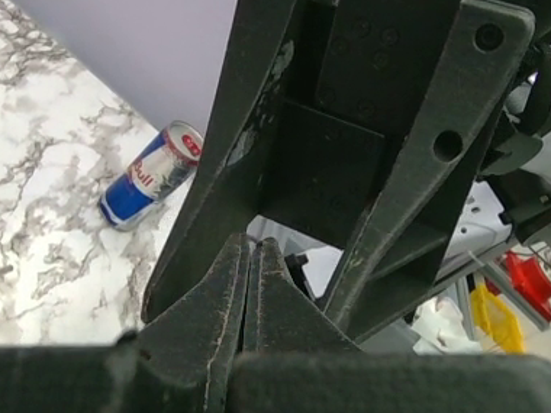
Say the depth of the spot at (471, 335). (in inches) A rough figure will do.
About 43 inches.
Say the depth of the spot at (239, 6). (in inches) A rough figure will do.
About 7 inches.
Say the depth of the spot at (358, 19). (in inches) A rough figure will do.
About 7 inches.
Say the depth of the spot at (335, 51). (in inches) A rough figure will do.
About 7 inches.
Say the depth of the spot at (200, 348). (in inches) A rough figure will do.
About 3 inches.
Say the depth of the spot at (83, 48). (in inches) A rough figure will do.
About 30 inches.
